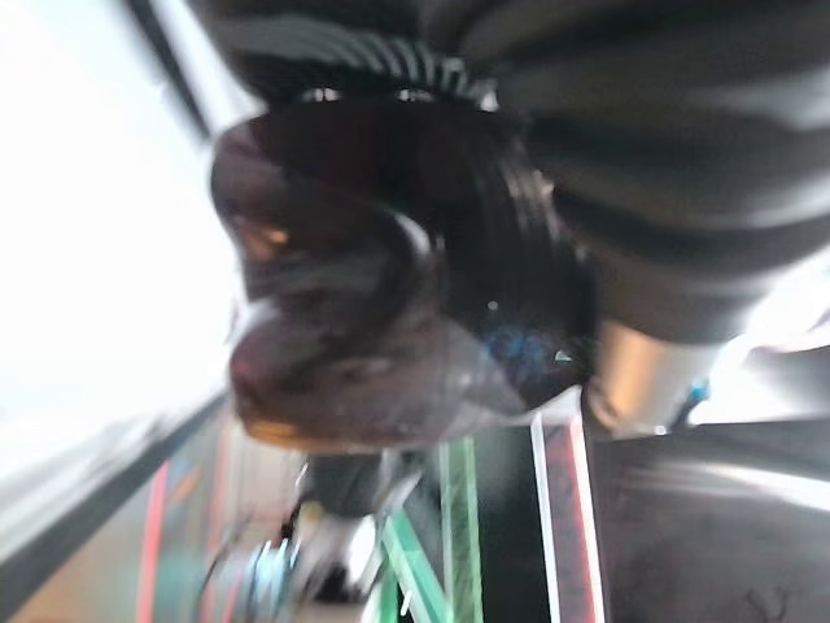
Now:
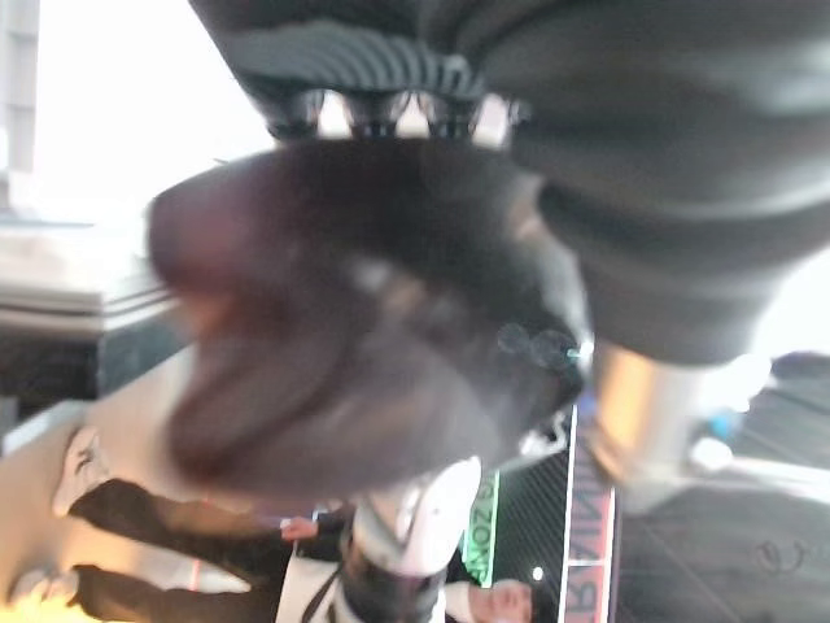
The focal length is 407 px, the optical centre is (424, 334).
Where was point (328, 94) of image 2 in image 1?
on the gripper
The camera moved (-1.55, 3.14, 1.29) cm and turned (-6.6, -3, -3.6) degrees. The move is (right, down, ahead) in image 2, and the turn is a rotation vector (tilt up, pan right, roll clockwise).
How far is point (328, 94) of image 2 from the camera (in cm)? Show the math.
Match in image 1: it moves with the camera, so can't triangulate
Estimated depth ≈ 9.8 cm
